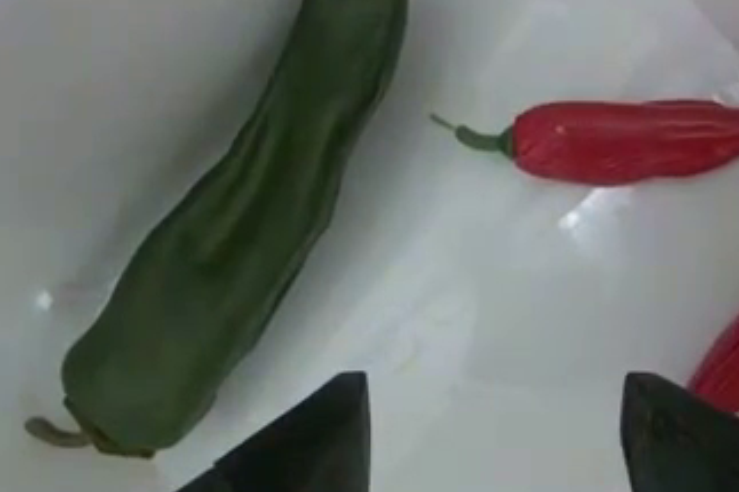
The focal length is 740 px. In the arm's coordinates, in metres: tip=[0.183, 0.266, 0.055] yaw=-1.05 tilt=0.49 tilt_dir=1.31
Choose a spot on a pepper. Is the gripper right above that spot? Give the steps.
Pepper: at (600, 145)
Going straight down, the gripper lands at: (570, 364)
Offset right in the image ≈ 0.009 m
Offset up in the image ≈ 0.047 m
Image right, in the arm's axes = (cos(yaw), sin(yaw)) = (cos(-1.05), sin(-1.05)) = (0.498, -0.867)
Image up, in the arm's axes = (-sin(yaw), cos(yaw)) = (0.867, 0.498)
Move = offset right × image right + offset up × image up = 0.009 × (0.498, -0.867) + 0.047 × (0.867, 0.498) = (0.045, 0.016) m
Target = tip + move = (0.183, 0.266) + (0.045, 0.016) = (0.228, 0.282) m
Length of the move = √(0.045² + 0.016²) = 0.048 m
Lined up (within 0.02 m)? 0.048 ≥ 0.02, so no
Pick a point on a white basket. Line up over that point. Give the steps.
White basket: at (499, 287)
Going straight down, the gripper lands at: (570, 364)
Offset right in the image ≈ -0.016 m
Offset up in the image ≈ 0.017 m
Image right, in the arm's axes = (cos(yaw), sin(yaw)) = (cos(-1.05), sin(-1.05)) = (0.498, -0.867)
Image up, in the arm's axes = (-sin(yaw), cos(yaw)) = (0.867, 0.498)
Move = offset right × image right + offset up × image up = -0.016 × (0.498, -0.867) + 0.017 × (0.867, 0.498) = (0.007, 0.022) m
Target = tip + move = (0.183, 0.266) + (0.007, 0.022) = (0.190, 0.288) m
Length of the move = √(0.007² + 0.022²) = 0.023 m
Already lined up (within 0.02 m)? 0.023 ≥ 0.02, so no
